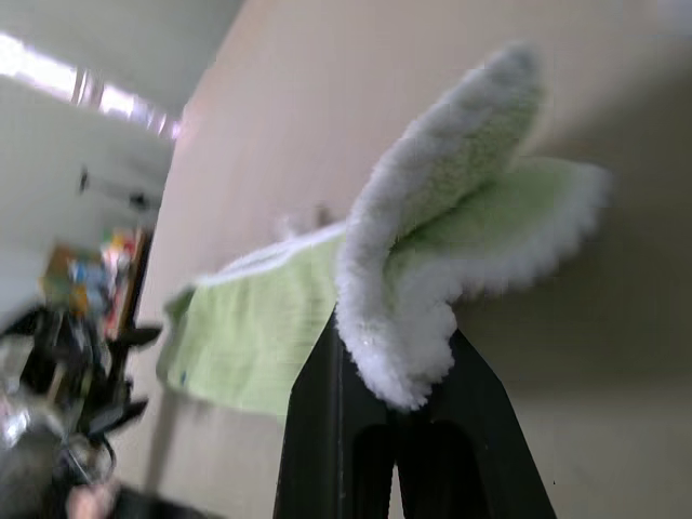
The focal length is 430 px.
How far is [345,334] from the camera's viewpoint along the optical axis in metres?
0.065

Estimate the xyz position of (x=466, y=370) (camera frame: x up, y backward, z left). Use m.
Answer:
(-0.017, -0.064, -0.019)

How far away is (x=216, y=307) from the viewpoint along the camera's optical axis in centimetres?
37.5

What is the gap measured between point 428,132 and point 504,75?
0.018m

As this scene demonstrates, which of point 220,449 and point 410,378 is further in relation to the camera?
point 220,449

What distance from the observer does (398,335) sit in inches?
2.52

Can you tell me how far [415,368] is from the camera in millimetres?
61

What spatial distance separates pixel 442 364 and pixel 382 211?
0.084 feet

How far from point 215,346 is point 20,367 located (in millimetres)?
170

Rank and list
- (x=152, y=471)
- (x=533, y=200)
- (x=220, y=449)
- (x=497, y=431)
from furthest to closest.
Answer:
(x=152, y=471) → (x=220, y=449) → (x=533, y=200) → (x=497, y=431)

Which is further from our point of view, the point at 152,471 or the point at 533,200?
the point at 152,471

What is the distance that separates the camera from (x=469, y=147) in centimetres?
7.8

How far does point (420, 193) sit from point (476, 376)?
0.032 metres

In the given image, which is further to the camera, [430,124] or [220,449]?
[220,449]

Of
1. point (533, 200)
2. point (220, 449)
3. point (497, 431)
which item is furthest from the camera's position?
point (220, 449)

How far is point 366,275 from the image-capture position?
68 millimetres

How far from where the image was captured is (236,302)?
34.5 centimetres

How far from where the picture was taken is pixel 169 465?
0.435 meters

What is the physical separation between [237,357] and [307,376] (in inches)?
10.73

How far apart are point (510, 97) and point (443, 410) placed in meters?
0.056

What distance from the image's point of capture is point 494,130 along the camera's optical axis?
0.080 meters

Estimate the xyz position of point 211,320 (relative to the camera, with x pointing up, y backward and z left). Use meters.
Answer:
(-0.056, -0.382, 0.117)

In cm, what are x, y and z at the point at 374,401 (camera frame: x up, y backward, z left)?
(-2.0, -5.9, -0.5)
